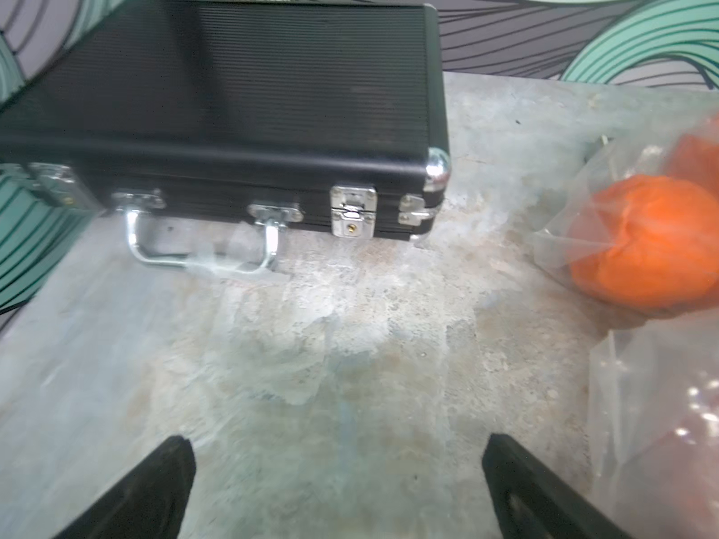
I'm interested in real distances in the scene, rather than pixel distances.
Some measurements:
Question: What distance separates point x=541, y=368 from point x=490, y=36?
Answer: 34.9 cm

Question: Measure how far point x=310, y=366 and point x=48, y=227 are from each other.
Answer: 26.6 cm or so.

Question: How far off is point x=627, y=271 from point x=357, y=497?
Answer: The distance is about 17.0 cm.

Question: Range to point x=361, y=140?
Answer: The depth is 17.4 cm.

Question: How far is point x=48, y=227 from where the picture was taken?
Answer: Somewhere near 24.1 cm.

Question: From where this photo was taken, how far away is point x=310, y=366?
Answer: Maybe 16.8 cm.

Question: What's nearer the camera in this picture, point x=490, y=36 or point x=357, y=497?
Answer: Going with point x=357, y=497.

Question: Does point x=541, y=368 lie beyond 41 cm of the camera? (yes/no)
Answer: no

